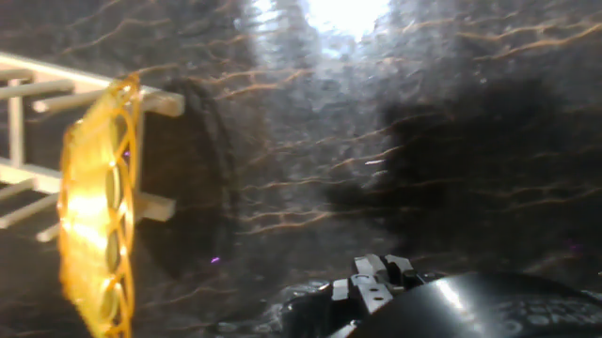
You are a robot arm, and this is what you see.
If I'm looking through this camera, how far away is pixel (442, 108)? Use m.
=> 0.393 m
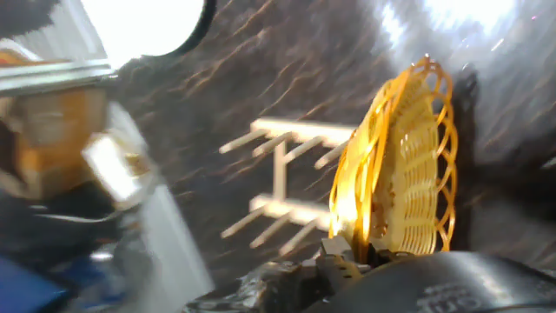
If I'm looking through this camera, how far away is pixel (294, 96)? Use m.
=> 0.486 m
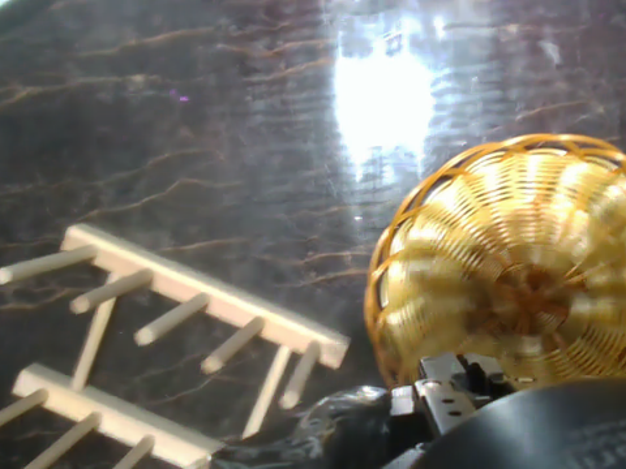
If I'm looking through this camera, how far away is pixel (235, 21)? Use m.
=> 0.409 m
